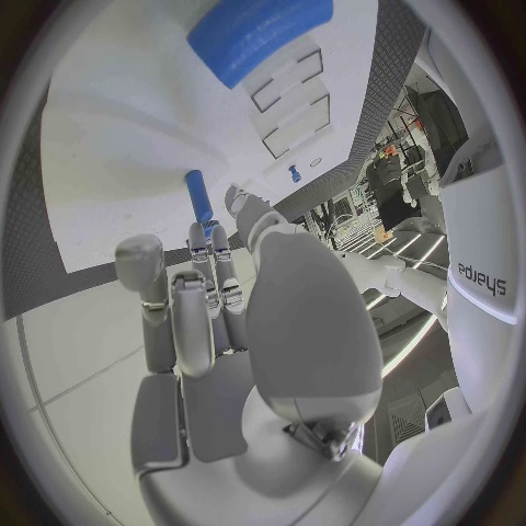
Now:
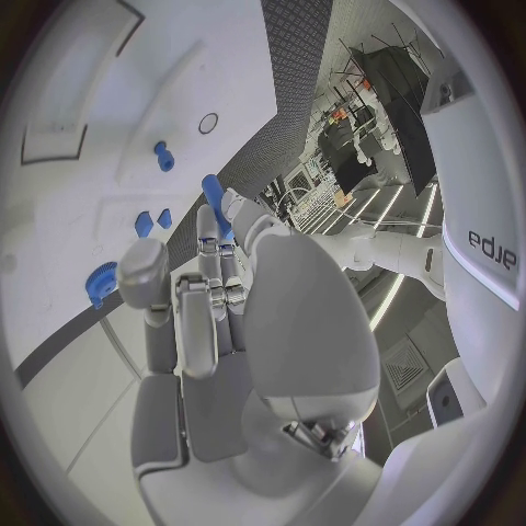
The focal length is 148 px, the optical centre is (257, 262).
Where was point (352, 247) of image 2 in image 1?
[384, 273]
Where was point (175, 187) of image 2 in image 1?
[279, 189]
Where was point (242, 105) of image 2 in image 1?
[334, 155]
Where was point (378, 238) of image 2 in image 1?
[407, 272]
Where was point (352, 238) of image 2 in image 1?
[385, 266]
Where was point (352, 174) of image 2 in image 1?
[395, 212]
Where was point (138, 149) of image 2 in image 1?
[283, 163]
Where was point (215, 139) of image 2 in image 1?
[313, 169]
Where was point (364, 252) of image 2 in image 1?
[393, 280]
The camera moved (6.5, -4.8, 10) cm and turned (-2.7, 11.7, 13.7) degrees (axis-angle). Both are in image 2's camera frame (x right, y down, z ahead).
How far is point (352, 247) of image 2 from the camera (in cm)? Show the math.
In image 1: (384, 273)
Lens distortion: too large to triangulate
Depth by eye ≈ 36.7 cm
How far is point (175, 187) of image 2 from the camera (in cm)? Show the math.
In image 1: (279, 189)
Lens distortion: too large to triangulate
Depth by eye ≈ 16.6 cm
